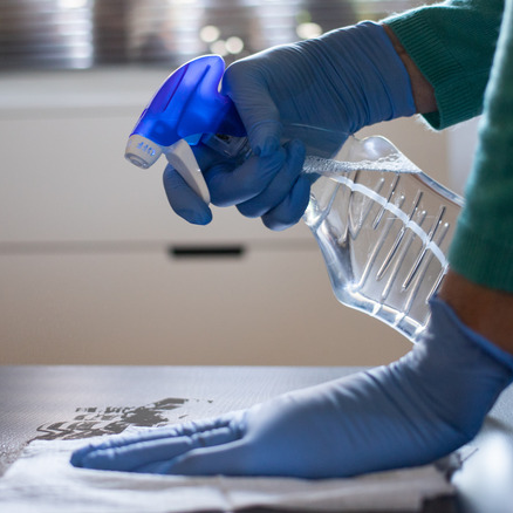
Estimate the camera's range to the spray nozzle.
Looks like 25.8 in.
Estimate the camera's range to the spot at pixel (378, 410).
Looks like 22.1 in.
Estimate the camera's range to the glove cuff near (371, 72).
Looks like 28.8 in.
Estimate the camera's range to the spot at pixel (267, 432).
Looks like 21.8 in.
